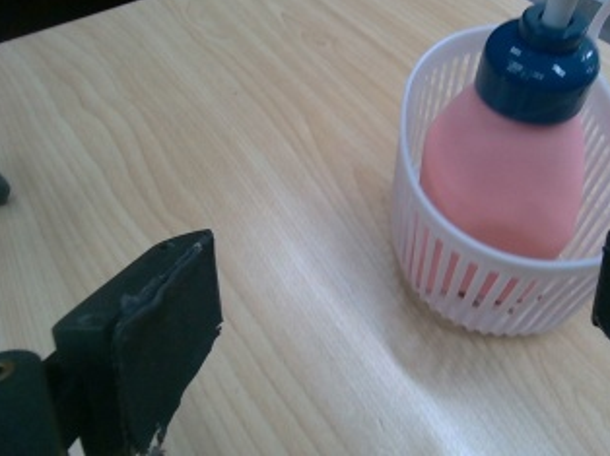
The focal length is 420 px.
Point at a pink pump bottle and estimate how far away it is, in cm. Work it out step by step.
Location: (502, 165)
Edge pixels: (444, 110), (581, 128)
Span in pixels = sqrt((581 - 444)**2 + (128 - 110)**2) = 138 px
True span ~ 4.9 cm
Distance = focal length * true span / span in pixels = 420 * 4.9 / 138 = 14.9 cm
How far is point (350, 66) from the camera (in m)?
0.345
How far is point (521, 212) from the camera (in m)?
0.156
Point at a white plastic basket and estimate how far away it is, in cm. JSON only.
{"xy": [521, 295], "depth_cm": 16.1}
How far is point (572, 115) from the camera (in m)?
0.140
